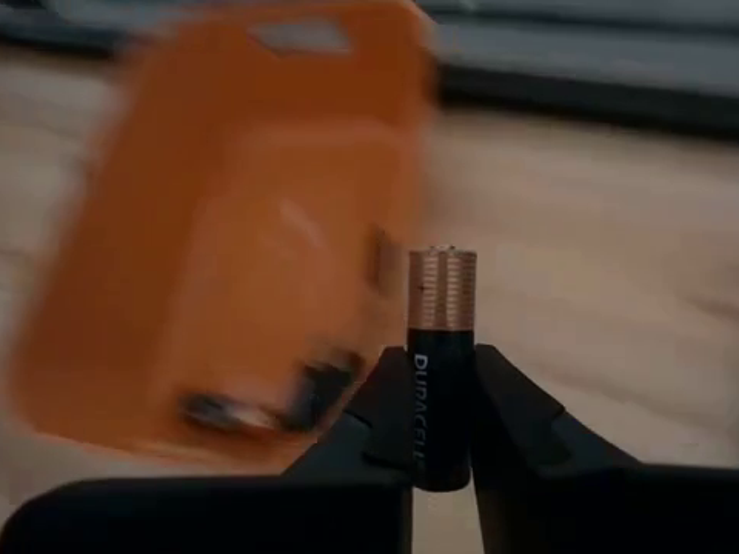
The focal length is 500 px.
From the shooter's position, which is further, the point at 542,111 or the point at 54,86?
the point at 54,86

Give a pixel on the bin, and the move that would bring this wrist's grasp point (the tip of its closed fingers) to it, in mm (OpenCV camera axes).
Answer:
(219, 231), offset (-98, -45, 178)

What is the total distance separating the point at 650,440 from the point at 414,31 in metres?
0.201

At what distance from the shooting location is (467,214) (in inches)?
9.98

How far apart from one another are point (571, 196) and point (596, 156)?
0.026m

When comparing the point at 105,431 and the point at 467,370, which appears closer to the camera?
the point at 467,370

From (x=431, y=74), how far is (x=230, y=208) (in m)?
0.138

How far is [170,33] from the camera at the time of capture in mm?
246

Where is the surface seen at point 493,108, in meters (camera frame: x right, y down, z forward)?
(0.069, -0.094, 0.277)

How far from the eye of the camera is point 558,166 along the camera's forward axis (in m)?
0.252

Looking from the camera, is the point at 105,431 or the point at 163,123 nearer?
the point at 105,431

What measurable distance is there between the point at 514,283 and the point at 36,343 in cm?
20.7

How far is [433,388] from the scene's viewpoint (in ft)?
0.291

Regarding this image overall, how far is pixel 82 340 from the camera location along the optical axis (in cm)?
22.5

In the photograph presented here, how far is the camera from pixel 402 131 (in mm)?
279

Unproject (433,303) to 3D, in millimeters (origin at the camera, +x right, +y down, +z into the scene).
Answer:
(12, 5, 94)

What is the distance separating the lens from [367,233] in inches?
10.33

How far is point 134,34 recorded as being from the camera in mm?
364
